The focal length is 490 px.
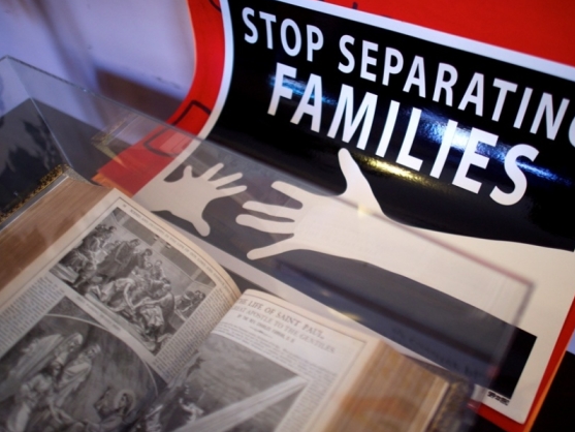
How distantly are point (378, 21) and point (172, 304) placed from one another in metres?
0.41

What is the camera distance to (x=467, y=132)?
577 millimetres

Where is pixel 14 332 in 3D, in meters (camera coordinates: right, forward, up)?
(-0.28, 0.53, -0.12)

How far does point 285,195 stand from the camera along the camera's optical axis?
683 mm

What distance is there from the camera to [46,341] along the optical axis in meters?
0.53

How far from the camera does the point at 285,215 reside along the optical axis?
0.67 m

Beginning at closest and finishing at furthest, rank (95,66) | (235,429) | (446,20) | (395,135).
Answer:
(235,429), (446,20), (395,135), (95,66)

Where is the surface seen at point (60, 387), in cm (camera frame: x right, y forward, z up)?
(-23, 50, -17)

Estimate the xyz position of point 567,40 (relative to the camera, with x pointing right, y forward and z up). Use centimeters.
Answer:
(28, 47, 17)

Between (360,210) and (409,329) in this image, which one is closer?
(409,329)

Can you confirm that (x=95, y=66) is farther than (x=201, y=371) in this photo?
Yes

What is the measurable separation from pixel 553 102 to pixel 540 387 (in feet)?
1.01

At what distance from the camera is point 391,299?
1.90 feet

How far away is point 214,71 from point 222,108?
0.06 metres

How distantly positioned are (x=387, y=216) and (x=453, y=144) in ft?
0.42

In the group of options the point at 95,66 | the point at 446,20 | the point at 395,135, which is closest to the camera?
the point at 446,20

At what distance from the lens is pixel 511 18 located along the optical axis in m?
0.49

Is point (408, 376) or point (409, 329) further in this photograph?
point (409, 329)

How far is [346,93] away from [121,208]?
330mm

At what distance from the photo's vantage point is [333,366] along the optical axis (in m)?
0.47

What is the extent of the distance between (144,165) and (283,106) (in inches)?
9.2

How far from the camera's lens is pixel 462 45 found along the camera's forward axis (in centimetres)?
53

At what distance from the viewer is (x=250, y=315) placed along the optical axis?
0.52m
